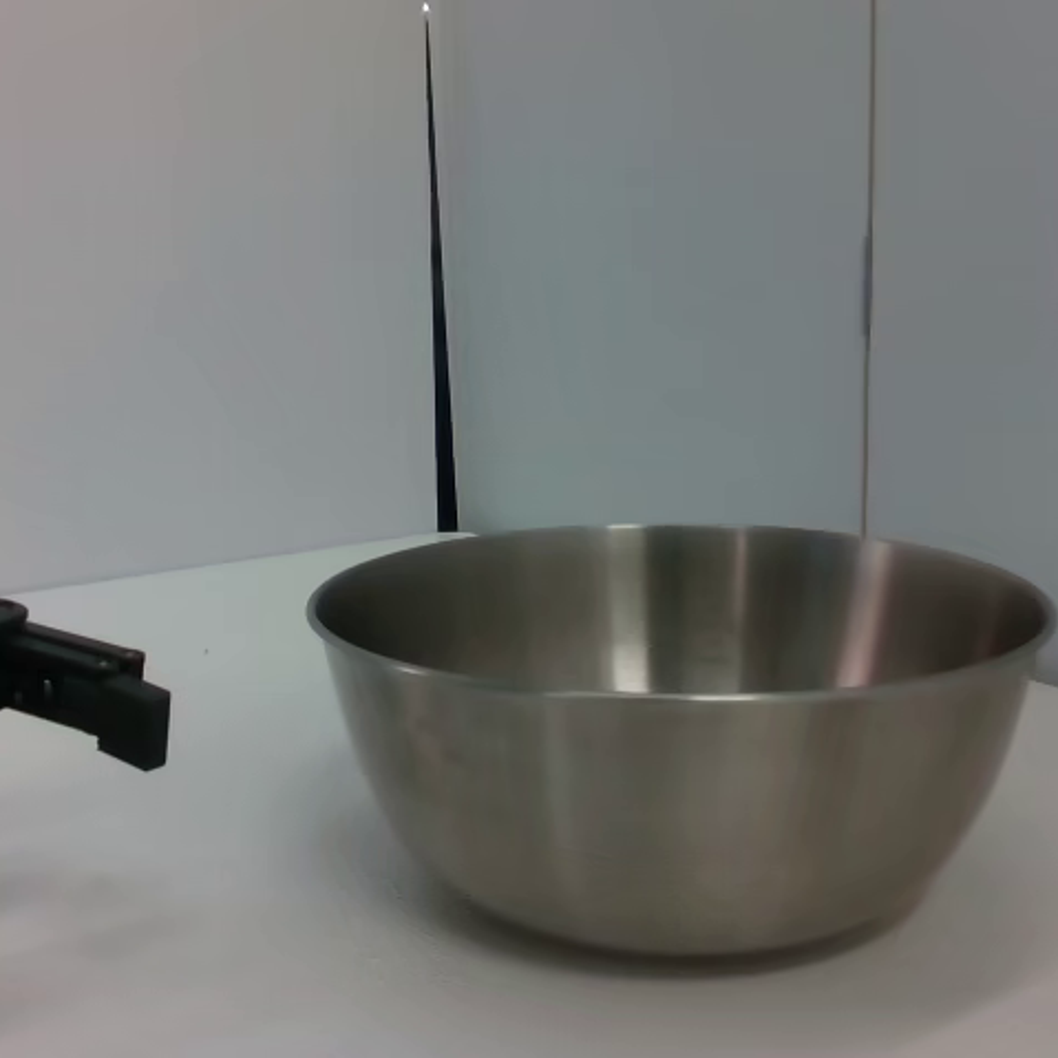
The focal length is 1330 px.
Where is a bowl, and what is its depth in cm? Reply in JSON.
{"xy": [679, 725], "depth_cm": 31.5}
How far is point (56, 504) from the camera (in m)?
0.845
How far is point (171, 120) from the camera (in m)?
0.840
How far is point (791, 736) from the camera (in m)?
0.315
